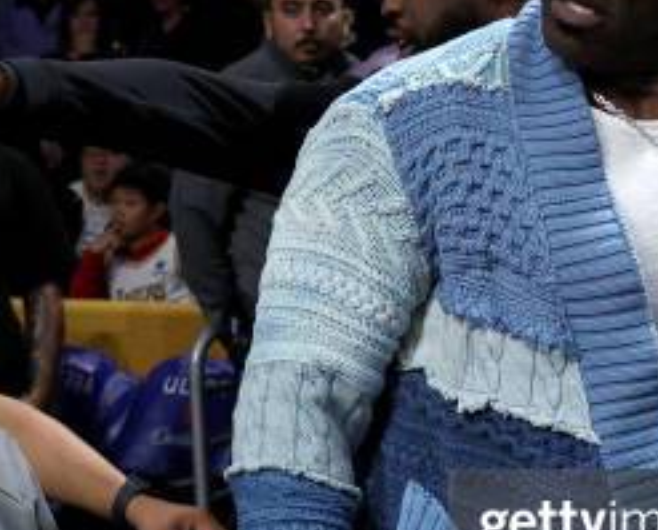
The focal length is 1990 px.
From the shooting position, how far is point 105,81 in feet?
7.62

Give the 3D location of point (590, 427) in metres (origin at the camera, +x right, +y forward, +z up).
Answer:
(0.25, 1.93, -0.16)

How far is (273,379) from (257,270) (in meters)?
2.60

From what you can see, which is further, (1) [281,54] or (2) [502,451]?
(1) [281,54]

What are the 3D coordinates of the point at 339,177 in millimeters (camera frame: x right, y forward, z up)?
(11, 1988, 88)

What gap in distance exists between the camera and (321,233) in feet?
6.48

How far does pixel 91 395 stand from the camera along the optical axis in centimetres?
535

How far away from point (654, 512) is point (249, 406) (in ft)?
1.35

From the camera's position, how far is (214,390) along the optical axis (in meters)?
4.97

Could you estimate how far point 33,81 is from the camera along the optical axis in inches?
86.8

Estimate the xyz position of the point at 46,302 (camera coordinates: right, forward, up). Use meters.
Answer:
(-0.69, 4.87, -0.09)

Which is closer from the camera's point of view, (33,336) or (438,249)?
(438,249)

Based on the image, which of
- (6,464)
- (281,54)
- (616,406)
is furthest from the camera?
(281,54)

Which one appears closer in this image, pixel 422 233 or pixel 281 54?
pixel 422 233

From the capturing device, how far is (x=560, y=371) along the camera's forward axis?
194cm

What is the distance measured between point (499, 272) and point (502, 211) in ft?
0.20

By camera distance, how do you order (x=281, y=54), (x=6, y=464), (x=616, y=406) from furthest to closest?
(x=281, y=54) > (x=6, y=464) > (x=616, y=406)

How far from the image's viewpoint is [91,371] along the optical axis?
537cm

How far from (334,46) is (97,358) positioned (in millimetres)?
1199

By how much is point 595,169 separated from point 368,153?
23cm

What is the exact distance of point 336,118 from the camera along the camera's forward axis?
2026mm

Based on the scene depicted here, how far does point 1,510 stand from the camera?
7.62ft

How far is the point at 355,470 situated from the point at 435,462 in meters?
0.10
